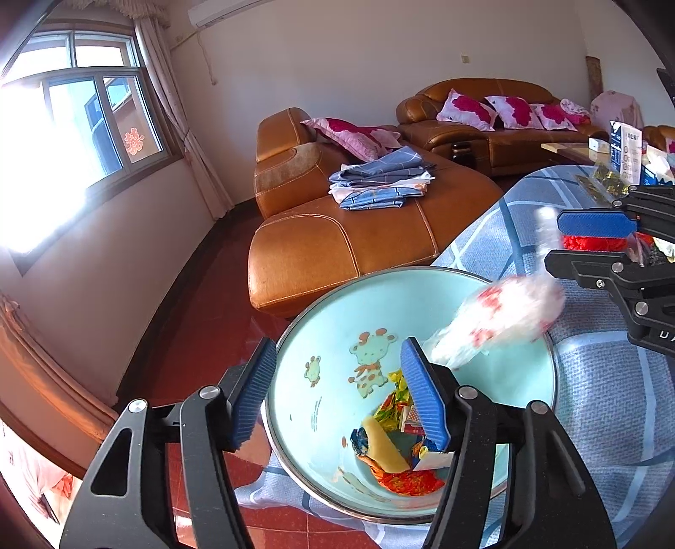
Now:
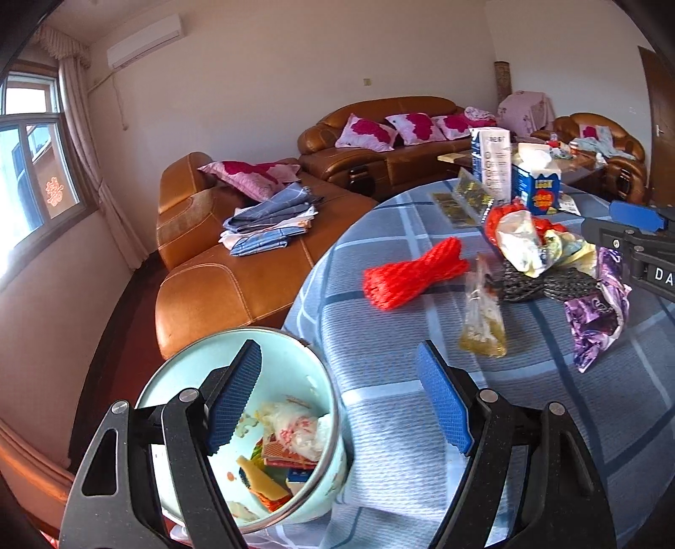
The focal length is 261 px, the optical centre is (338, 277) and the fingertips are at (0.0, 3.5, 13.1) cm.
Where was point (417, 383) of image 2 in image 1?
[623, 333]
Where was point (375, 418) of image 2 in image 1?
[597, 363]
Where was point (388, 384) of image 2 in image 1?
[602, 332]
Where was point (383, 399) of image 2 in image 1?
[601, 345]
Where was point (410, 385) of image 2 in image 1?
[618, 334]
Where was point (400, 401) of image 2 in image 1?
[614, 348]
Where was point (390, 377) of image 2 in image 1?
[602, 326]
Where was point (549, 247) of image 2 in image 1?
out of view
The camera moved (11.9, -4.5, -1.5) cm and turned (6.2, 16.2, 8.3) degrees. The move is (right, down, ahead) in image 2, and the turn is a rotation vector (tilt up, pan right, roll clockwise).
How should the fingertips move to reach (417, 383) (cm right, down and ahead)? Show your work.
In image 1: (623, 333)
Lens distortion: too large to triangulate
Depth by eye ≈ 16.1 cm
Right of the camera ≈ 5.3 cm
Down from the camera ≈ 7.2 cm
From the fingertips = (right, down, depth) - fingertips = (5.3, 7.2, 16.1) - (0.0, 3.5, 13.1) = (5.3, 3.7, 3.0) cm
Between the fingers? no
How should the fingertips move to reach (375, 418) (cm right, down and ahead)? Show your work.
In image 1: (597, 363)
Lens distortion: too large to triangulate
Depth by eye ≈ 14.9 cm
Right of the camera ≈ 2.4 cm
Down from the camera ≈ 9.1 cm
From the fingertips = (right, down, depth) - fingertips = (2.4, 9.1, 14.9) - (0.0, 3.5, 13.1) = (2.4, 5.6, 1.8) cm
Between the fingers? no
